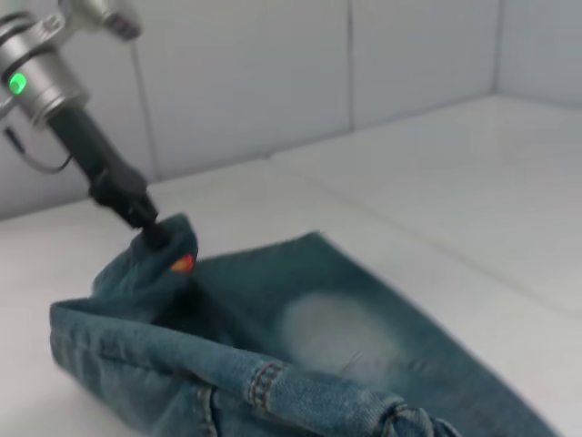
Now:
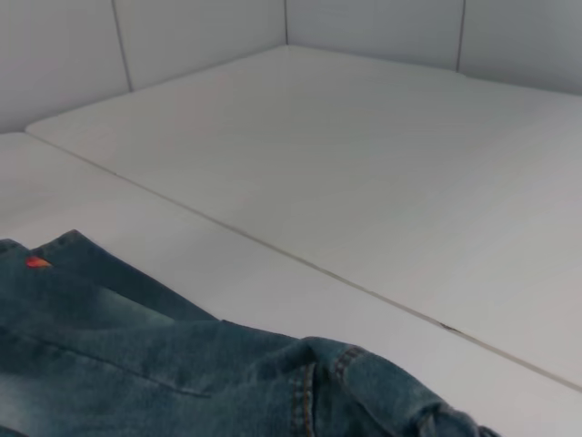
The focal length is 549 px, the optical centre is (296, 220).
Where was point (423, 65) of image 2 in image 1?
out of view
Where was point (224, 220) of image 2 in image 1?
[440, 243]
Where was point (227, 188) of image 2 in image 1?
[441, 218]
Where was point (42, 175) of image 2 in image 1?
[287, 194]
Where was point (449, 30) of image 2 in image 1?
out of view
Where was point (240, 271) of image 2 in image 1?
[457, 284]
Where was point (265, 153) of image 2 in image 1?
[474, 191]
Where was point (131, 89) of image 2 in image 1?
[352, 128]
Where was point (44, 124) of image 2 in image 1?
[283, 156]
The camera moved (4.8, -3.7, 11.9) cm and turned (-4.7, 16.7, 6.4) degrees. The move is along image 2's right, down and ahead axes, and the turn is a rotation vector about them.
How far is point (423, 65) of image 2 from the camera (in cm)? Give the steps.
Match in image 1: out of view, so can't triangulate
Depth by eye: about 99.6 cm
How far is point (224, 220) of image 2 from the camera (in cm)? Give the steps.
Match in image 1: (440, 243)
Lens distortion: small
With the camera's turn undone = (440, 243) rotated by (4.7, -16.7, -6.4) degrees = (276, 191)
Shift in x = 276 - 224 = 52 px
Pixels from centre = 276 - 296 = -20 px
Depth = (focal length * move right - pixels from centre * move ahead) / shift = (549 * 4.8 - (-20) * 11.9) / 52 = (2635.2 - (-238)) / 52 = 2873.2 / 52 = 55.3 cm
